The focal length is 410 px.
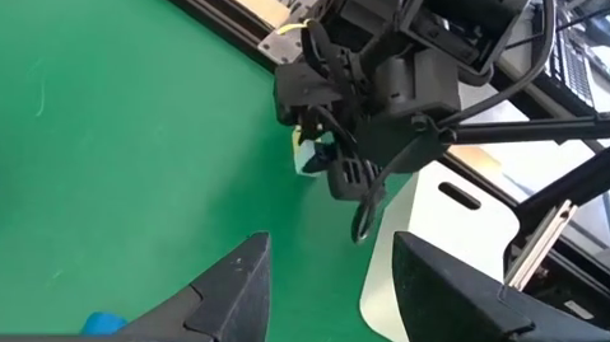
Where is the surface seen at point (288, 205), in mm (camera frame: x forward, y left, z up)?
(450, 18, -38)

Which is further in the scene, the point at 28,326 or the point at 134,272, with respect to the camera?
the point at 134,272

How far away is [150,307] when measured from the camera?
320 millimetres

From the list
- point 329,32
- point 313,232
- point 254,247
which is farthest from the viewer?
point 329,32

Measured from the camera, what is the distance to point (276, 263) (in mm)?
399

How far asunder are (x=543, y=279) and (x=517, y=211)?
0.13m

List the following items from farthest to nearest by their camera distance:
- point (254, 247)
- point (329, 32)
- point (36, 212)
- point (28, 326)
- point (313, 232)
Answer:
point (329, 32) → point (313, 232) → point (36, 212) → point (28, 326) → point (254, 247)

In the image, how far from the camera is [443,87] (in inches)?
10.75

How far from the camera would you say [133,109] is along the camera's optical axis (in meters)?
0.43

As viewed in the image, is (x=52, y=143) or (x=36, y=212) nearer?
(x=36, y=212)

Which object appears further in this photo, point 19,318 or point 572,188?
point 572,188

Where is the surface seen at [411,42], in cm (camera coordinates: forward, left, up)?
(28.9, -7.4, 8.8)

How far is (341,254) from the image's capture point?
1.455ft

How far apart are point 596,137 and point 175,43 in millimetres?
516

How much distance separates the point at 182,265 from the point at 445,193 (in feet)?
1.03

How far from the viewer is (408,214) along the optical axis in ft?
1.37

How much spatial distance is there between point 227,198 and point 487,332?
37.0 cm

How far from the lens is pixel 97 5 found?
1.617 ft

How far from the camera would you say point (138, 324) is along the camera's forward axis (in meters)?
0.06

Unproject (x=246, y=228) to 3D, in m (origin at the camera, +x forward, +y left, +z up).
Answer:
(0.407, 0.058, -0.057)

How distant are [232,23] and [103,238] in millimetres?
361

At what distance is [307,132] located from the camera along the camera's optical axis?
0.38 meters

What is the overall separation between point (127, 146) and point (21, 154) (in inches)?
3.50
